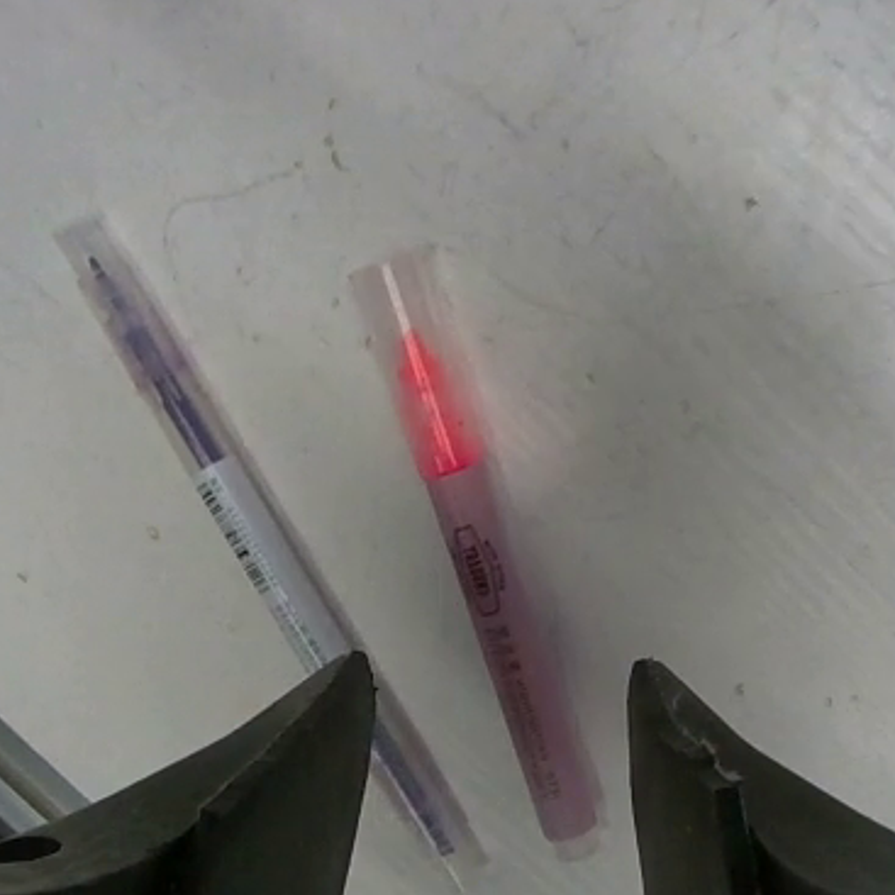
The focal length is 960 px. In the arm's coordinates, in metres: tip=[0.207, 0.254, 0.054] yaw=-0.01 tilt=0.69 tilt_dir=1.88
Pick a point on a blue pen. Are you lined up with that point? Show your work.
Blue pen: at (252, 525)
Spot straight below the gripper: (555, 616)
Offset right in the image ≈ -0.061 m
Offset up in the image ≈ 0.015 m
Image right, in the arm's axes = (cos(yaw), sin(yaw)) = (cos(-0.01), sin(-0.01)) = (1.000, -0.010)
Image up, in the arm's axes = (-sin(yaw), cos(yaw)) = (0.010, 1.000)
Move = offset right · image right + offset up · image up = -0.061 · (1.000, -0.010) + 0.015 · (0.010, 1.000) = (-0.061, 0.016) m
New position = tip + move = (0.207, 0.254) + (-0.061, 0.016) = (0.146, 0.270) m
Length of the move = √((-0.061)² + 0.016²) = 0.063 m
Lined up (within 0.02 m)? 0.063 ≥ 0.02, so no
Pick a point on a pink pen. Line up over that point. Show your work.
Pink pen: at (415, 345)
Spot straight below the gripper: (555, 616)
Offset right in the image ≈ -0.027 m
Offset up in the image ≈ 0.051 m
Image right, in the arm's axes = (cos(yaw), sin(yaw)) = (cos(-0.01), sin(-0.01)) = (1.000, -0.010)
Image up, in the arm's axes = (-sin(yaw), cos(yaw)) = (0.010, 1.000)
Move = offset right · image right + offset up · image up = -0.027 · (1.000, -0.010) + 0.051 · (0.010, 1.000) = (-0.026, 0.051) m
New position = tip + move = (0.207, 0.254) + (-0.026, 0.051) = (0.181, 0.305) m
Length of the move = √((-0.026)² + 0.051²) = 0.057 m
Already lined up (within 0.02 m)? 0.057 ≥ 0.02, so no
